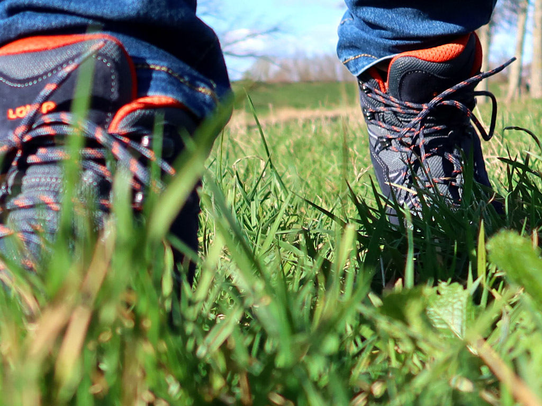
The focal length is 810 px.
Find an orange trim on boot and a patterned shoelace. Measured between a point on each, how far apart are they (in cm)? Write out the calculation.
Orange trim on boot: pixel (438, 51), depth ≈ 74.2 cm
Patterned shoelace: pixel (420, 131), depth ≈ 75.7 cm
Difference across the image ≈ 7.4 cm
Depth difference = 75.7 - 74.2 = 1.5 cm
Distance = √(difference across the image² + depth difference²) = √(7.4² + 1.5²) = 7.6 cm
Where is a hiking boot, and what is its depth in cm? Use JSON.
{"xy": [426, 122], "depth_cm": 76.5}
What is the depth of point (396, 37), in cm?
76.8
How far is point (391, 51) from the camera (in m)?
0.777
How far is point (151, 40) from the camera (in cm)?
59.0
